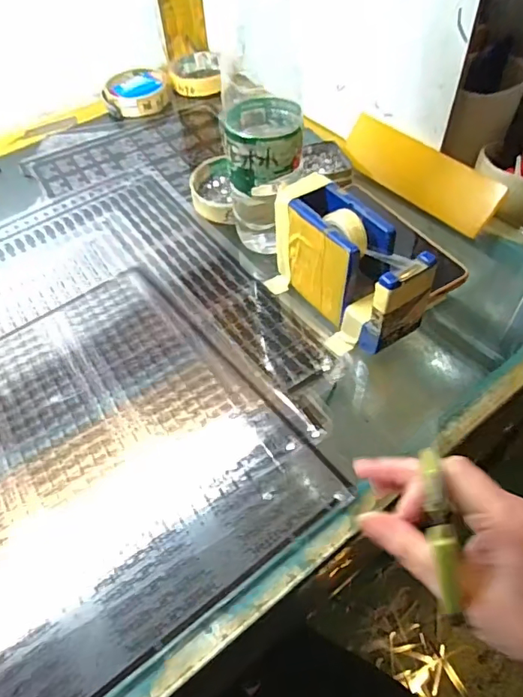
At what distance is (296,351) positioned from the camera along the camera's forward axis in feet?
1.274

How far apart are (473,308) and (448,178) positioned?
197mm

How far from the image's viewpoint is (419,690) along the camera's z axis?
1.323 ft

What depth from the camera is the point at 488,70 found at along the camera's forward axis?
55.2 centimetres

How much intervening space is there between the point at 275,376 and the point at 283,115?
0.713 feet

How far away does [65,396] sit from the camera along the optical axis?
0.372 metres

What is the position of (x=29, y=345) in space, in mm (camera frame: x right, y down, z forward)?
(-198, -1, 410)

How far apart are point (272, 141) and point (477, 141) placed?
0.271 metres

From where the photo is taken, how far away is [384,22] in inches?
19.46

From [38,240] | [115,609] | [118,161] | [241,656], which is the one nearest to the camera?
[115,609]

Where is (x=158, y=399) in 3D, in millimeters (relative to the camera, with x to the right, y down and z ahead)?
(-79, 40, 365)

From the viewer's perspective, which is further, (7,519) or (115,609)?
(7,519)

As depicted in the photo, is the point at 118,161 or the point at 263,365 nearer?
the point at 263,365

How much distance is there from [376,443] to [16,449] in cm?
36.2

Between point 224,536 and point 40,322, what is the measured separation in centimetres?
26.0

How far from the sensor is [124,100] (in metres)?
0.655

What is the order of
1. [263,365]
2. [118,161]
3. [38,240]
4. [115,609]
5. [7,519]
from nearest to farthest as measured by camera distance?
[115,609], [7,519], [263,365], [38,240], [118,161]

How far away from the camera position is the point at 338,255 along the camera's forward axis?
355 millimetres

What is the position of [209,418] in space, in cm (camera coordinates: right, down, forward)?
(-3.9, 5.3, 35.2)

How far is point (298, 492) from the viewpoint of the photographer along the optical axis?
309mm

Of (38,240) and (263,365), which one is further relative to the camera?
(38,240)

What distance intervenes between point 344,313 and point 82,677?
0.299 m

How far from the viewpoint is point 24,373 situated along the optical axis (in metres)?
0.388
